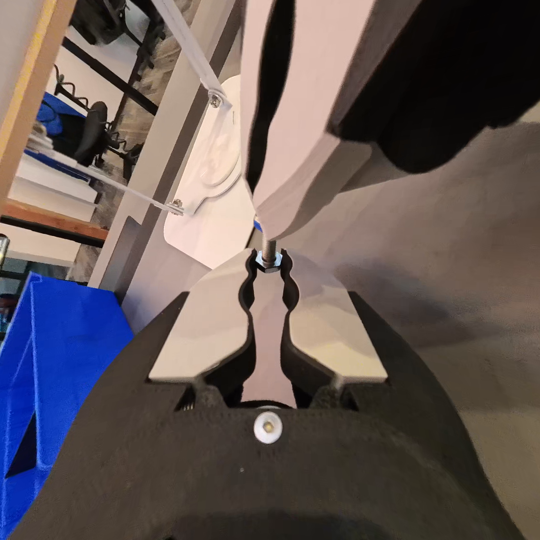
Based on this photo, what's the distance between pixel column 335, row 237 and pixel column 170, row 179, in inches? 11.5in or so.
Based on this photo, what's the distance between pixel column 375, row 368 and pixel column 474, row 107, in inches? 2.6in or so.
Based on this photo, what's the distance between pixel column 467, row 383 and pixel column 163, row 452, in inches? 5.3in or so.
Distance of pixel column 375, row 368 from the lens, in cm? Approximately 6.5cm.
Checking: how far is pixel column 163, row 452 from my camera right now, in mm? Estimated at 45mm.
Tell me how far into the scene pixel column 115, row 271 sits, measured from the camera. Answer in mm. It's roughly 401mm from the lens.
